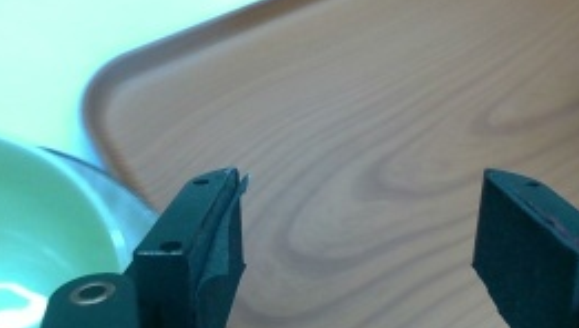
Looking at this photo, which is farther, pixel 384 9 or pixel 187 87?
pixel 384 9

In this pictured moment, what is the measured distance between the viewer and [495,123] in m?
0.252

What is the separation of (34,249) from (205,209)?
0.114 metres

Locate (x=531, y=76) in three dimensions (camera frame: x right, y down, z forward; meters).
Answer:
(0.139, -0.050, 0.271)

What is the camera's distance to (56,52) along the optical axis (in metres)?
0.249

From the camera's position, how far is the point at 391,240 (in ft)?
0.700

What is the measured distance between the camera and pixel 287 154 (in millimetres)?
231

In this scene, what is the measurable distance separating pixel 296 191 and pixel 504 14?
18.3 centimetres

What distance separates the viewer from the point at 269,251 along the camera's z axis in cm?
20.6

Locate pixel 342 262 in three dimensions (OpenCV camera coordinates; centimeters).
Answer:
(2.3, 4.3, 20.7)

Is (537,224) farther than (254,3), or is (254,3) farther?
(254,3)

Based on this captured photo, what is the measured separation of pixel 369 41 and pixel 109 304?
235 mm

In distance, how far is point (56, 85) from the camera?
0.239m

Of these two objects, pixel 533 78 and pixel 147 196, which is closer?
pixel 147 196

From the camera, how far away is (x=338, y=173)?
22.8cm

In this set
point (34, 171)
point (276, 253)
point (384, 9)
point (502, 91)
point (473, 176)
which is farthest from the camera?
point (384, 9)

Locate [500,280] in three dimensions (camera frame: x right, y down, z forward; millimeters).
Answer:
(41, 23, 90)

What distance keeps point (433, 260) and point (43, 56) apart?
213 mm

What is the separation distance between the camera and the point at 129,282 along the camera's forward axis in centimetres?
7.2

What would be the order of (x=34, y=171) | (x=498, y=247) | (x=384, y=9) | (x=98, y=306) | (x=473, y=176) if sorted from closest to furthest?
1. (x=98, y=306)
2. (x=498, y=247)
3. (x=34, y=171)
4. (x=473, y=176)
5. (x=384, y=9)

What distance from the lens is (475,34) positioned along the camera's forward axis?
283 mm

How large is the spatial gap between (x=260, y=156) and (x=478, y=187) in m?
0.107

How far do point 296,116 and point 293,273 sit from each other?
81mm
